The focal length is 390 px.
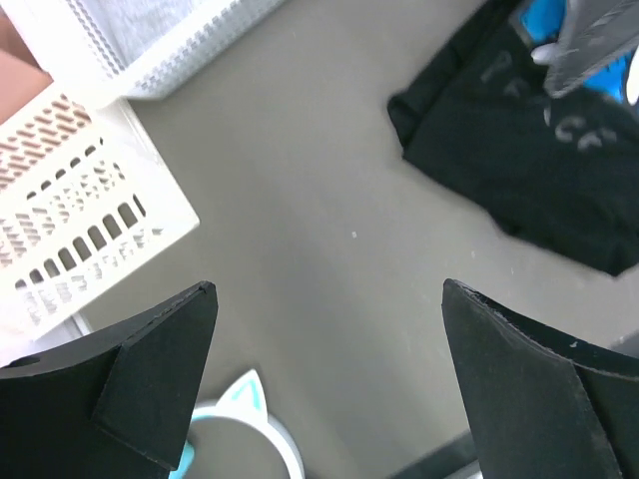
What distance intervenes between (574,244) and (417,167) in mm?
156

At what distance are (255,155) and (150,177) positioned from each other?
11.0 cm

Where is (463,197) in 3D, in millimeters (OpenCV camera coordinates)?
(135, -42, 377)

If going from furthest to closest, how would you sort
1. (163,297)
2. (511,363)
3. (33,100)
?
1. (163,297)
2. (33,100)
3. (511,363)

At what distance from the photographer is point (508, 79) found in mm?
361

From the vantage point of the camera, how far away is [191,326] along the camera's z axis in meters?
0.123

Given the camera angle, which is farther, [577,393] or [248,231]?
[248,231]

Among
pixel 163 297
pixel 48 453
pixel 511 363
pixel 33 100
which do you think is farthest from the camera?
pixel 163 297

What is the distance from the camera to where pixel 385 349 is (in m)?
0.401

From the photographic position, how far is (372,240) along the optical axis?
0.404m

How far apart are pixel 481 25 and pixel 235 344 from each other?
0.416 metres

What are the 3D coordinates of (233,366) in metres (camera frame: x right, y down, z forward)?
(-0.101, 0.139, 0.428)

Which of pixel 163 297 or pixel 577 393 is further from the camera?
pixel 163 297

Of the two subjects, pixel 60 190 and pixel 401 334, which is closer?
pixel 401 334

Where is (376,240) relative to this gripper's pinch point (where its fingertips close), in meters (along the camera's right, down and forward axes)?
(0.053, -0.018, 0.254)

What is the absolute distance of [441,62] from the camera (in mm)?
380

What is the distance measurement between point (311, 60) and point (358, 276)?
23.7 centimetres

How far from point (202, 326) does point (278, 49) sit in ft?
1.229

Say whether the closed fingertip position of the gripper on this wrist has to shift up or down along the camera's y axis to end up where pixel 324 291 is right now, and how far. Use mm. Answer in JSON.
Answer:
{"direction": "down", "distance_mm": 35}

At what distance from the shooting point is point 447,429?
39.0 cm

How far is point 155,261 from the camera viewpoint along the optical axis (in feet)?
1.461

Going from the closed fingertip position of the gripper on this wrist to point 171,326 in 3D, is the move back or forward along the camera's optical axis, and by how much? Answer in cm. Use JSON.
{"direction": "back", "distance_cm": 4.1}

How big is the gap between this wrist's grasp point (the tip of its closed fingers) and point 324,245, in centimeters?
26.4

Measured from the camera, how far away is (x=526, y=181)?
35.7 cm

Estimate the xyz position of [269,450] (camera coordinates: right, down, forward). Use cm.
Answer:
(-6.0, 22.7, 41.8)

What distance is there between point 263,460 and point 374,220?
0.286 metres

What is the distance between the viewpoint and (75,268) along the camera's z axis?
455 mm
